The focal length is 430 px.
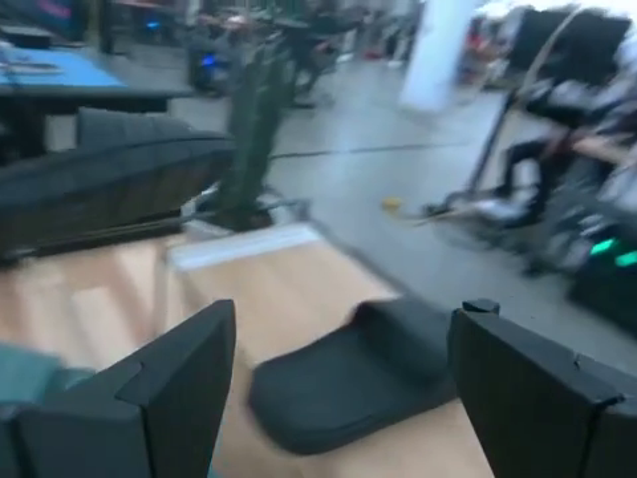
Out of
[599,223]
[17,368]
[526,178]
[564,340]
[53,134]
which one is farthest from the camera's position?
[526,178]

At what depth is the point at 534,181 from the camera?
3240mm

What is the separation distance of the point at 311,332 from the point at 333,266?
0.12 meters

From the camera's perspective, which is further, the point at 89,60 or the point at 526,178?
the point at 526,178

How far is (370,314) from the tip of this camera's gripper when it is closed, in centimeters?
26.1

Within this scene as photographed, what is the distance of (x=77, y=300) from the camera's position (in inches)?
22.94

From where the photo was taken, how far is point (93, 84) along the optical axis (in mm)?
1010

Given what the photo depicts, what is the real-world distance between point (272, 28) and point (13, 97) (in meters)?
4.48

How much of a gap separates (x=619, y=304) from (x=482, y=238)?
94.2 cm

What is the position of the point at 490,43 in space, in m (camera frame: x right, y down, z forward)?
(1.933, -2.205, 4.935)

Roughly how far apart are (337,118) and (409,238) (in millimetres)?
2674

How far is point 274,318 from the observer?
0.41 meters

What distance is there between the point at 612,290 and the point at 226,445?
2584mm

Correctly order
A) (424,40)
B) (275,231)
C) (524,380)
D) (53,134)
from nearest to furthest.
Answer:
(524,380), (275,231), (53,134), (424,40)

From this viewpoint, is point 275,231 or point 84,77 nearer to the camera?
point 275,231

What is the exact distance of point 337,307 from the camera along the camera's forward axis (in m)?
0.44

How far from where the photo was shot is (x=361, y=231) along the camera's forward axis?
2.85m

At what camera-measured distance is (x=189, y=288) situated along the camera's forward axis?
43.5 centimetres

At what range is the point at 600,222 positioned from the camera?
2635 millimetres

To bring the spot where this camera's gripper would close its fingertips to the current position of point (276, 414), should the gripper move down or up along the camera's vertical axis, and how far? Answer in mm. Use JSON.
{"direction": "down", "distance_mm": 98}

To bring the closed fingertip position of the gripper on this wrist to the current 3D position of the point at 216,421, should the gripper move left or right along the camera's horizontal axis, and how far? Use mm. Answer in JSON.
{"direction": "left", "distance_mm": 27}

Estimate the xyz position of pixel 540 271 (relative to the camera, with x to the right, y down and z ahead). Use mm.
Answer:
(1429, 210, 2834)

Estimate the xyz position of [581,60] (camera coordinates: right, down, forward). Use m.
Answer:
(1.582, -1.073, 2.652)

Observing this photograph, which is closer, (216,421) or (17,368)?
(216,421)

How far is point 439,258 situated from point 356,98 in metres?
3.42

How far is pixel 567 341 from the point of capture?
221.5cm

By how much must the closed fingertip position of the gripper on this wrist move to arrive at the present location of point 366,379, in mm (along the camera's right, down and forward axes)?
(31, 88, 222)
